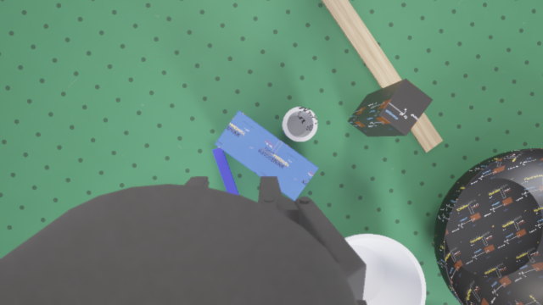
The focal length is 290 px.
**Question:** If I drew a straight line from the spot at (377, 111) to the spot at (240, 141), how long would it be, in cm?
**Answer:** 14.9 cm

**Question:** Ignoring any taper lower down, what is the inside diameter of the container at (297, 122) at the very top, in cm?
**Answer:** 3.3 cm

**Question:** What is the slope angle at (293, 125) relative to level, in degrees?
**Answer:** 0°

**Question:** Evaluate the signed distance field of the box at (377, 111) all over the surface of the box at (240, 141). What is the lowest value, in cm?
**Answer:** 7.7 cm

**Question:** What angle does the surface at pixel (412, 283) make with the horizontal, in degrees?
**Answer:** 66°

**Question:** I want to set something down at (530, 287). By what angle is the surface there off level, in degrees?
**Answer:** 41°

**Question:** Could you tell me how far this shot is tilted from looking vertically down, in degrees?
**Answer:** 3°

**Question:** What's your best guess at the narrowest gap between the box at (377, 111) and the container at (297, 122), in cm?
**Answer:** 4.9 cm

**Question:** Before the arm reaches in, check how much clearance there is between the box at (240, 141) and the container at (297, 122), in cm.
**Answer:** 1.0 cm

